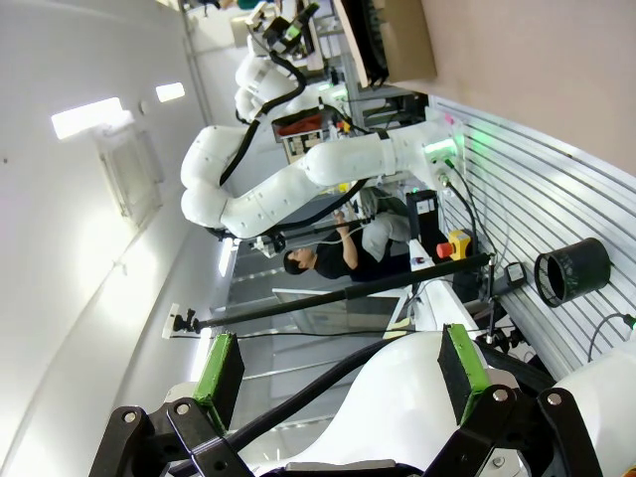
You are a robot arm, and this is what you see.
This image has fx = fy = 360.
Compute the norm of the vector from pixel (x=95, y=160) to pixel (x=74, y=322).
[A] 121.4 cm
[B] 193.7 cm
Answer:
A
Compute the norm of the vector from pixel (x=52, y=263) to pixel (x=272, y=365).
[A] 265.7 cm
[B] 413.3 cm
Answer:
A
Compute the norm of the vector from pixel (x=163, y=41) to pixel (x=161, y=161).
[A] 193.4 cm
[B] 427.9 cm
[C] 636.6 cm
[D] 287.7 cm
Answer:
A
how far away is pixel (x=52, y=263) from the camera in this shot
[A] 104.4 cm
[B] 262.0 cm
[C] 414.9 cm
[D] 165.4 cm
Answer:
D
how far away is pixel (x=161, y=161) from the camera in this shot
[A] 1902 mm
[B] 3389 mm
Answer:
B
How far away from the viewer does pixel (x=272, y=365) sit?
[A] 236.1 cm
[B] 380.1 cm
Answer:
B
